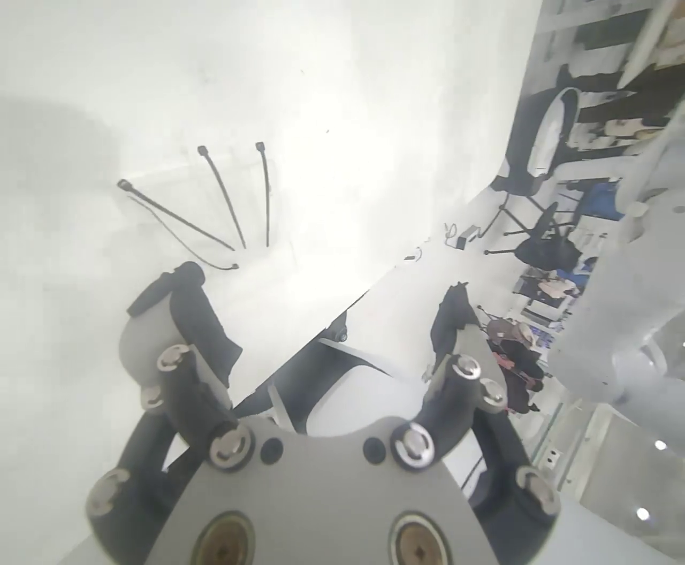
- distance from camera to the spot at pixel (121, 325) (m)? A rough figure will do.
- It's about 0.18 meters away.
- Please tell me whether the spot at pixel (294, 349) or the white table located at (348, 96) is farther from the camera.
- The spot at pixel (294, 349) is deeper.
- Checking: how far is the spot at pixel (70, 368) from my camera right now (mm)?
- About 170 millimeters.
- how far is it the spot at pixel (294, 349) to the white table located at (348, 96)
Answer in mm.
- My estimate is 288 millimeters.
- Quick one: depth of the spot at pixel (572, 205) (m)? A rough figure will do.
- It's 2.92 meters away.
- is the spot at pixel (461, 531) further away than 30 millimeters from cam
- yes
